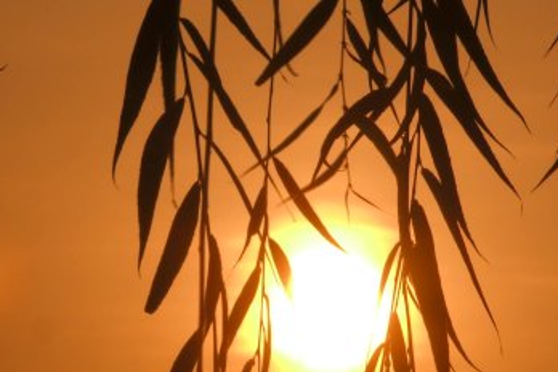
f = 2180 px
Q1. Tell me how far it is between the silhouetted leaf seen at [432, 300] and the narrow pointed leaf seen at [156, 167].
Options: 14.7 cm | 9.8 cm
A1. 14.7 cm

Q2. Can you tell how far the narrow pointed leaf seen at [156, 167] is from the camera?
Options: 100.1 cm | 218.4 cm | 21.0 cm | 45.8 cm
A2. 100.1 cm

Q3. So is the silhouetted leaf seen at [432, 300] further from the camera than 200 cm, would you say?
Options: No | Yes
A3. No

